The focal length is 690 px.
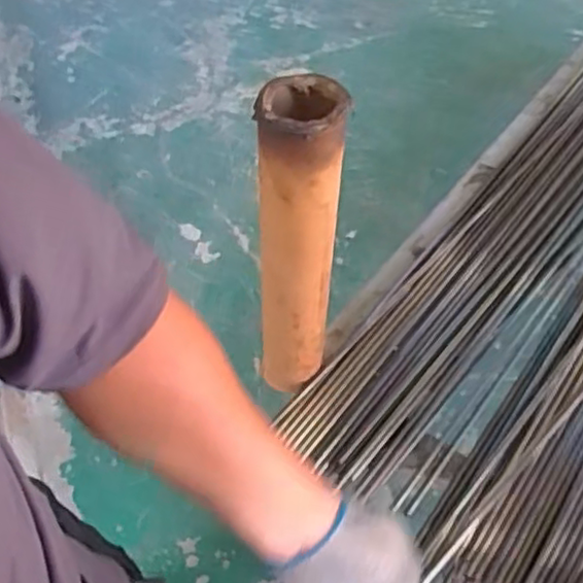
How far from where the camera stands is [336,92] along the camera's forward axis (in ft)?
2.29

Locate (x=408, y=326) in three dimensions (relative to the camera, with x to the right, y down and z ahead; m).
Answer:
(0.191, 0.056, 1.156)

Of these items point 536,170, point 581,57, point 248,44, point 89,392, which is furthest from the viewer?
point 248,44

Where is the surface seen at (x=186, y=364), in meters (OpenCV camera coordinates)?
(-0.070, 0.048, 0.455)

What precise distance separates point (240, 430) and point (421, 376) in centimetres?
68.9

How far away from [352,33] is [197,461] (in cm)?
242.8

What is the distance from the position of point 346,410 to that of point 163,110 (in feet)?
5.04

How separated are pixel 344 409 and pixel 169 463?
0.60m

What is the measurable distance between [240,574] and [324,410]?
0.59m

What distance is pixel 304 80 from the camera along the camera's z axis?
27.79 inches

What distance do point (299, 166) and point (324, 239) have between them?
129 millimetres

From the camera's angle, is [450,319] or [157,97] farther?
[157,97]

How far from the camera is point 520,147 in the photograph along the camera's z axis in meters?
1.44

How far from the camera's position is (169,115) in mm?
2243

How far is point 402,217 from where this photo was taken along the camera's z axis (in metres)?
2.05

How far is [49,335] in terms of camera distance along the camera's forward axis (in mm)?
343

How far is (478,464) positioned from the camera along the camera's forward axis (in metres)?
1.04

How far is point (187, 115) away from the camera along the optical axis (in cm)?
222.6

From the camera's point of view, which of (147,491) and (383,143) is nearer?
(147,491)

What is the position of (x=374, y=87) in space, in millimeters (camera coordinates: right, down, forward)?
(293, -730, 2470)

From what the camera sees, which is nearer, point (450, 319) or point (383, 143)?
point (450, 319)

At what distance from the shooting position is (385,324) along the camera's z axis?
3.724 feet

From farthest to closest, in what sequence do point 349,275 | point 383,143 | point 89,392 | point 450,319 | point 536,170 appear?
point 383,143 → point 349,275 → point 536,170 → point 450,319 → point 89,392
